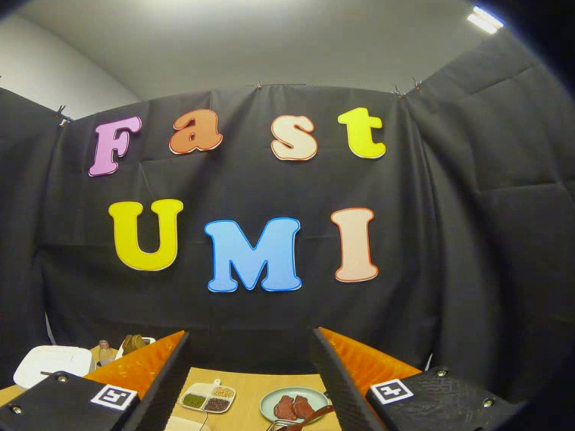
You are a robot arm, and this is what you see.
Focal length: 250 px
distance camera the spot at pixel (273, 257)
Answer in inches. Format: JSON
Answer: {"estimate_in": 34.1}
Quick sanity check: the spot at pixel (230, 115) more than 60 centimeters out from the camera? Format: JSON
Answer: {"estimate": true}
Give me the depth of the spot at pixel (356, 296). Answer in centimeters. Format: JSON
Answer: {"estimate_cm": 84.5}
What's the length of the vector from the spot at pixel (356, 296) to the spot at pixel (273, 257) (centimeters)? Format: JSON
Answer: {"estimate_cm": 35.9}
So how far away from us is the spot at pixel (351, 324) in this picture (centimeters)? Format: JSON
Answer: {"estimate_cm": 81.9}
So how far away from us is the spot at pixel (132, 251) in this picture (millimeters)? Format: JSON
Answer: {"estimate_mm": 794}
